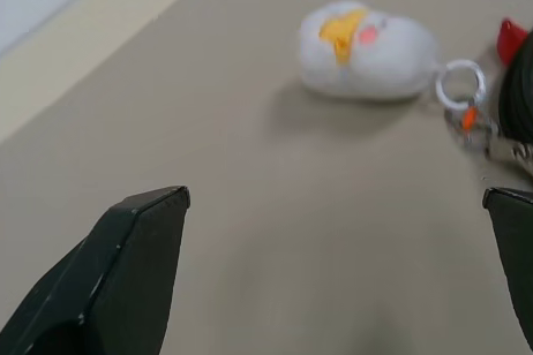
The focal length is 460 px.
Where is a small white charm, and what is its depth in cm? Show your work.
Pixel: (369, 53)
Endpoints: (299, 45), (437, 57)
Apparent size = √((437 − 299)² + (57 − 45)²) = 139 px
True size ≈ 6.1 cm
Distance from the camera = focal length × true size / apparent size = 460 × 6.1 / 139 = 20.2 cm
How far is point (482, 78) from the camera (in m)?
0.197
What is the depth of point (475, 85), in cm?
20.0
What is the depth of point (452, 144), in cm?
19.0
